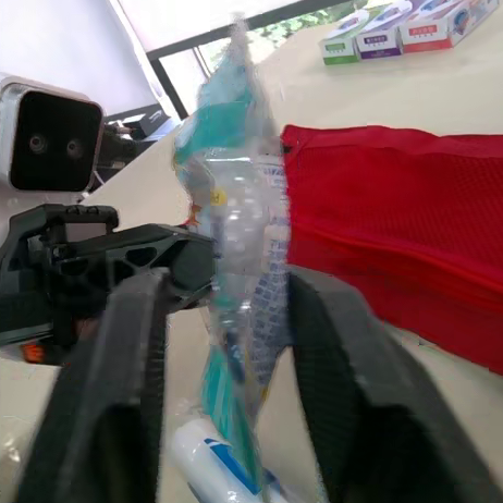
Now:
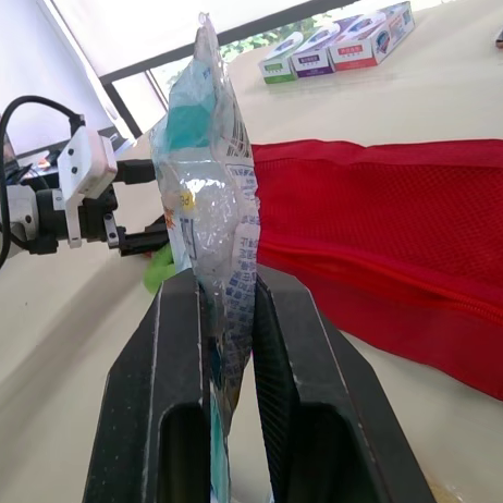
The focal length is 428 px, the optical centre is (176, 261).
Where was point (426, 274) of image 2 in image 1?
out of view
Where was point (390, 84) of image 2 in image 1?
[467, 68]
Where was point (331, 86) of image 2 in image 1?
[397, 69]
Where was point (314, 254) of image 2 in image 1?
[379, 247]
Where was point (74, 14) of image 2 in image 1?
out of view
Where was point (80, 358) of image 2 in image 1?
hidden
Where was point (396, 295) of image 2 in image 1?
[471, 297]
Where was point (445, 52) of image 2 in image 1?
out of view
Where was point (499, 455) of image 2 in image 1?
out of view
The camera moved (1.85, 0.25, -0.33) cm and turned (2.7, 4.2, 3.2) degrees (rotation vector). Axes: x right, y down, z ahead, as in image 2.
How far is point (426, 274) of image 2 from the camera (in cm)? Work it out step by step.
In image 1: out of view, so can't triangulate
Estimated depth ~ 24.2 cm
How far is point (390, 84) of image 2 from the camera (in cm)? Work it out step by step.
In image 1: (467, 68)
Lens distortion: too large to triangulate
Estimated depth ~ 44.5 cm
